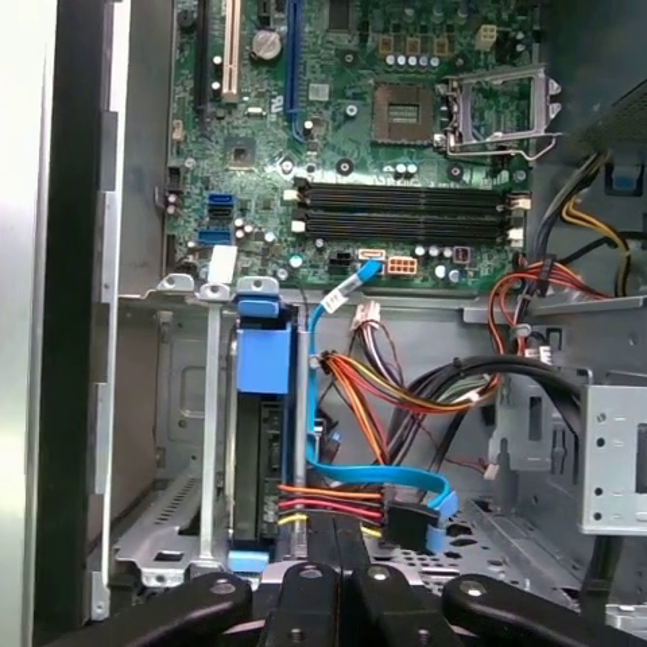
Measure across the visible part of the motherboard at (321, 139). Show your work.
Actual size ≈ 22.2 cm
Opposite edges: (171, 135), (505, 146)
Size in the image = √((505 − 171)² + (146 − 135)²) = 334 px
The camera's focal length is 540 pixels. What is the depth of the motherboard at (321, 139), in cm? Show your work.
Depth = focal length × actual size ÷ size in the image = 540 × 22.2 ÷ 334 = 35.9 cm
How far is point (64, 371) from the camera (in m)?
0.20
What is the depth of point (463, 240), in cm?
35.3
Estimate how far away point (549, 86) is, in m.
0.33
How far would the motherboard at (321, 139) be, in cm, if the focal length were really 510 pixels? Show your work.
Depth = focal length × actual size ÷ size in the image = 510 × 22.2 ÷ 334 = 33.9 cm
